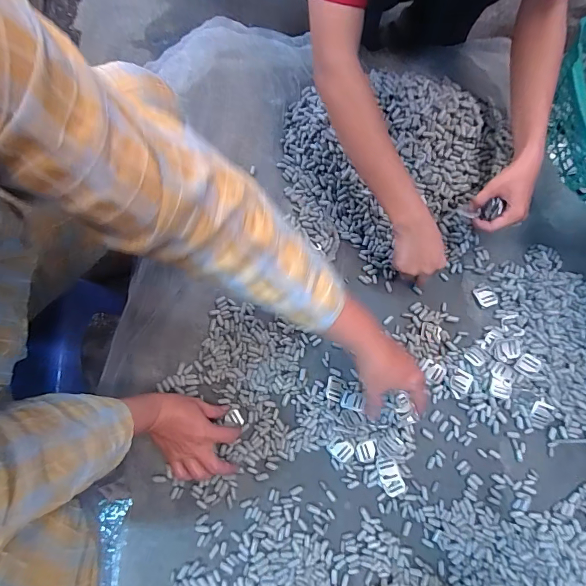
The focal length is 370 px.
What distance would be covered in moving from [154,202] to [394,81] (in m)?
0.573

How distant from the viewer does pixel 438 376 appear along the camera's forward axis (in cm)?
59.1

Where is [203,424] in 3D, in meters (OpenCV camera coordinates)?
(-0.120, 0.175, 0.492)

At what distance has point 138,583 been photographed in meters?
0.498

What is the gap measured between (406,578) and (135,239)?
0.578 meters

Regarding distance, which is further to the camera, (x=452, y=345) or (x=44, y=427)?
(x=452, y=345)

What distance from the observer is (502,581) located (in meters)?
0.506

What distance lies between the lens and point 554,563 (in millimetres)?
510

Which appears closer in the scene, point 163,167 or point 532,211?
point 163,167

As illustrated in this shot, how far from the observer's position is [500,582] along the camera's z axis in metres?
0.505

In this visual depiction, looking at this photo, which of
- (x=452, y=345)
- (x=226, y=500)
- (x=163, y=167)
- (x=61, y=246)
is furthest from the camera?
(x=452, y=345)

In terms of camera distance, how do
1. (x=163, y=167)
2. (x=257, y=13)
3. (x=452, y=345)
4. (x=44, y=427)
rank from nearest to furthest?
(x=163, y=167) → (x=44, y=427) → (x=452, y=345) → (x=257, y=13)

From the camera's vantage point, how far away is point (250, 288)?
34.1 centimetres

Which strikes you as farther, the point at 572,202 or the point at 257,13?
the point at 257,13

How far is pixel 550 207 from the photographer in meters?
0.636

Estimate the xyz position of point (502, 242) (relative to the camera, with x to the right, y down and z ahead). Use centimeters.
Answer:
(36.1, -8.6, 64.4)

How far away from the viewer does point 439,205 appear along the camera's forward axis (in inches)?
24.94

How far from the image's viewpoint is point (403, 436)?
0.562 metres

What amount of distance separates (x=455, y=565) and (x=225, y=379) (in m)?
0.423

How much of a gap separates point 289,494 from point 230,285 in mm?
364

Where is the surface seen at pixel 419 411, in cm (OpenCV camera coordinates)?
(19.1, 18.0, 56.2)

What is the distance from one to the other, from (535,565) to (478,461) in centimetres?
14.3

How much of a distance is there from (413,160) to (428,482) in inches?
20.39
